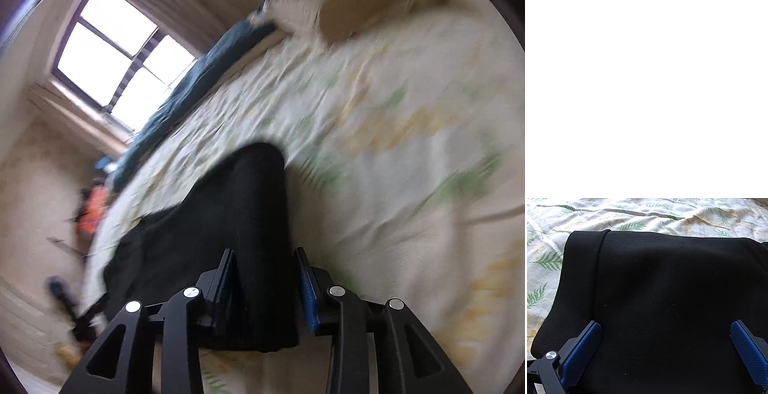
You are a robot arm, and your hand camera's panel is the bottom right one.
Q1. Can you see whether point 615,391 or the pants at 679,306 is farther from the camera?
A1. The pants at 679,306 is further away.

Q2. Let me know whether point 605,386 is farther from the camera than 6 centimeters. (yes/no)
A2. yes

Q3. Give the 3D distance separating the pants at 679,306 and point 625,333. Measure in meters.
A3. I'd say 0.042 meters.

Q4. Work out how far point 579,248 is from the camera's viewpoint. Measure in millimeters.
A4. It's about 129 millimeters away.

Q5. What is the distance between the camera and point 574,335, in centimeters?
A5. That's 10.4 centimeters.

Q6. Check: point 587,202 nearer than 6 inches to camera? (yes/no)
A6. no

